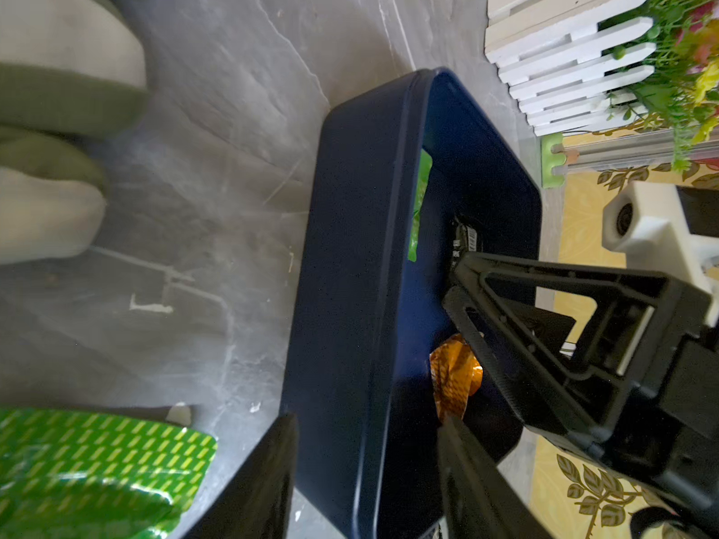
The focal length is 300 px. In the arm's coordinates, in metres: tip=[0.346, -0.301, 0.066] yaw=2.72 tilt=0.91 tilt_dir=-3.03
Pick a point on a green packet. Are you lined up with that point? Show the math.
Green packet: pixel (35, 474)
Spot straight below the gripper: (264, 376)
Offset right in the picture ≈ -0.070 m
Offset up in the picture ≈ -0.003 m
Picture right, in the arm's axes = (cos(yaw), sin(yaw)) = (cos(2.72), sin(2.72)) = (-0.912, 0.409)
Picture up, in the arm's axes = (-sin(yaw), cos(yaw)) = (-0.409, -0.912)
Move = offset right · picture right + offset up · picture up = -0.070 · (-0.912, 0.409) + (-0.003) · (-0.409, -0.912) = (0.065, -0.026) m
New position = tip + move = (0.346, -0.301) + (0.065, -0.026) = (0.411, -0.327) m
Distance to move = √(0.065² + (-0.026)²) = 0.070 m
Lined up (within 0.02 m)? 0.070 ≥ 0.02, so no
